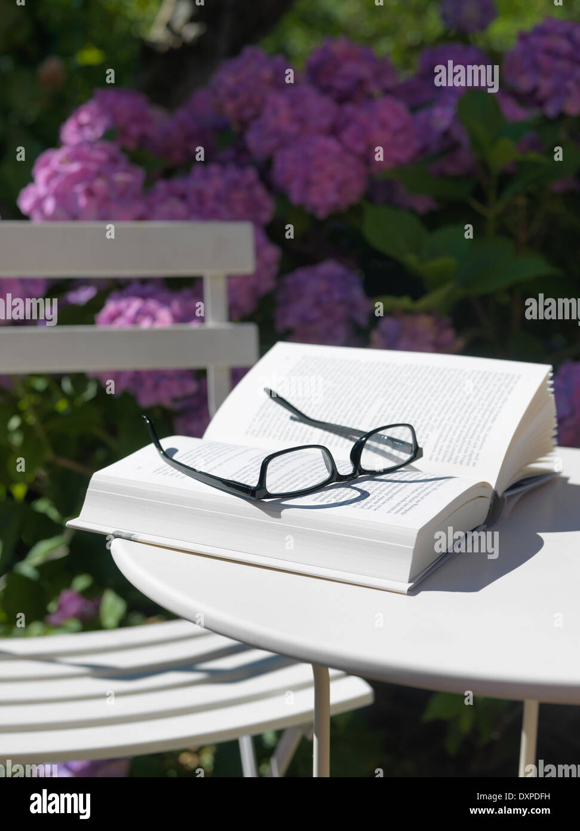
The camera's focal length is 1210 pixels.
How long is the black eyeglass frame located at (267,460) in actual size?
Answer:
0.140 meters
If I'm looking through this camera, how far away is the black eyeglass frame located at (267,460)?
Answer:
0.665 meters
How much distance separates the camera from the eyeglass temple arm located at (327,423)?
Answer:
0.780 meters
